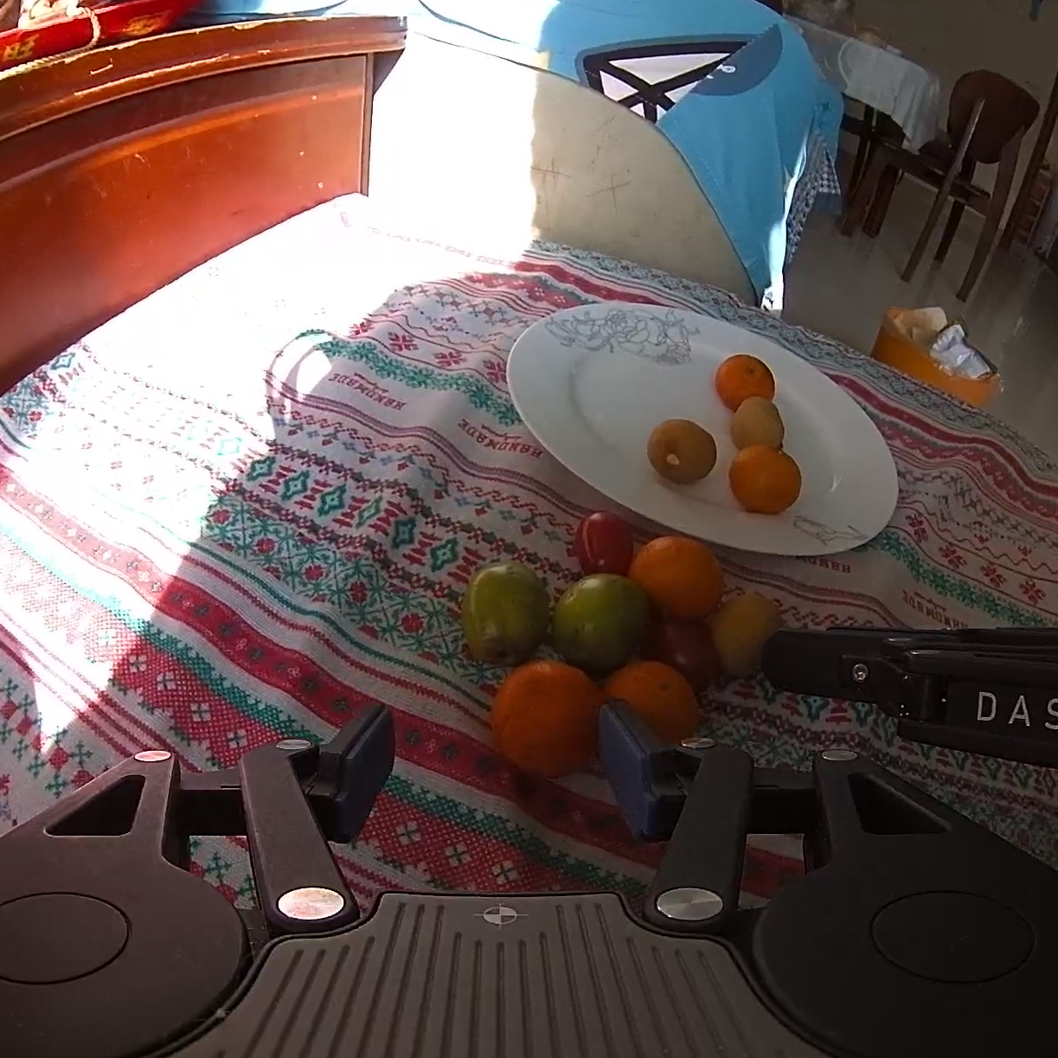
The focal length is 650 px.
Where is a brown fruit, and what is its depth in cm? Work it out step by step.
Location: (681, 452)
Edge pixels: (682, 419), (682, 484)
Size in pixels = 484 - 419 = 65 px
Actual size ≈ 2.7 cm
Distance = focal length * actual size / size in pixels = 650 * 2.7 / 65 = 27.0 cm
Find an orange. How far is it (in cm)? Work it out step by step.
Location: (676, 569)
Edge pixels: (648, 543), (715, 609)
Size in pixels = sqrt((715 - 648)^2 + (609 - 543)^2) = 94 px
Actual size ≈ 3.1 cm
Distance = focal length * actual size / size in pixels = 650 * 3.1 / 94 = 21.4 cm
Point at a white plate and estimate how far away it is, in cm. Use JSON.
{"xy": [594, 375], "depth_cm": 31.7}
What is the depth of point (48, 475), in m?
0.222
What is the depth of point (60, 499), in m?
0.217
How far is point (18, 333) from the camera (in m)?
0.241
